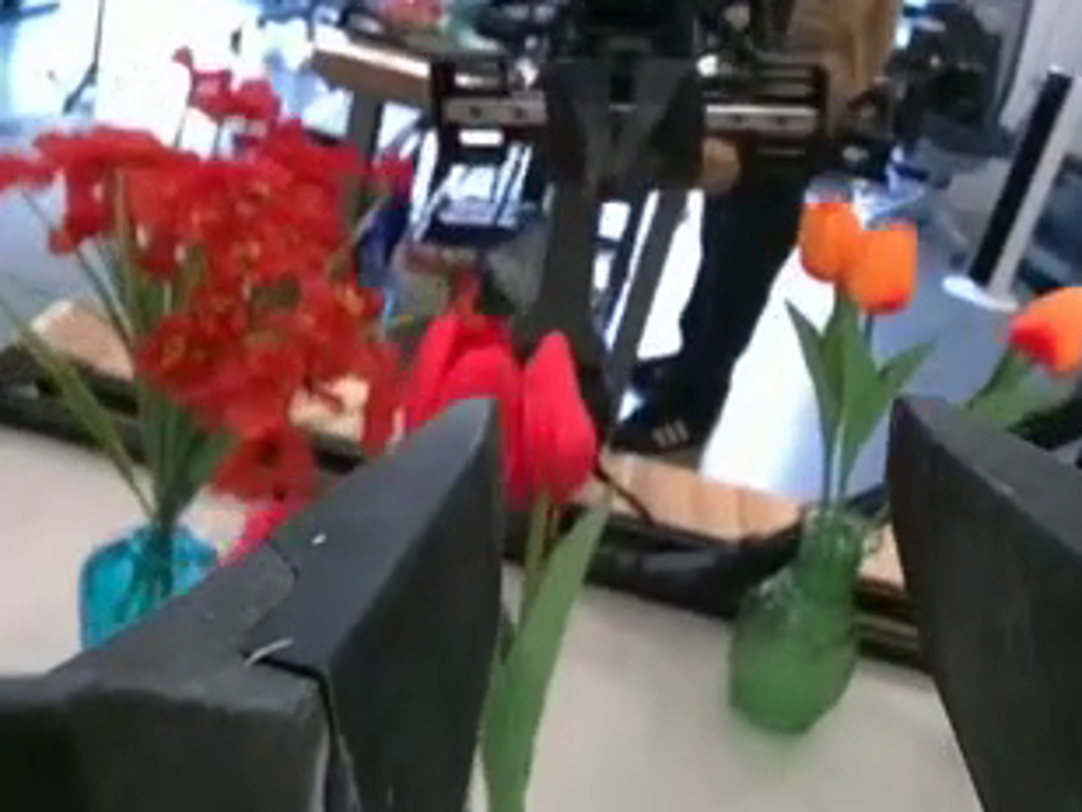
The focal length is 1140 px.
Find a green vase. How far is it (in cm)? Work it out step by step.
Location: (796, 645)
Opposite edges: (786, 733), (804, 528)
Span in the image = √((804 − 786)² + (733 − 528)²) = 206 px
Real span ≈ 12.1 cm
Depth = focal length × real span / span in the image = 1140 × 12.1 / 206 = 67.0 cm
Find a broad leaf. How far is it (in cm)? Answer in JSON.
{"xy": [523, 670], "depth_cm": 31.6}
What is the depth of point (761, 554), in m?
0.747
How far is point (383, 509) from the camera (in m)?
0.080
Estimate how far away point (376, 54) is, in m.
2.027
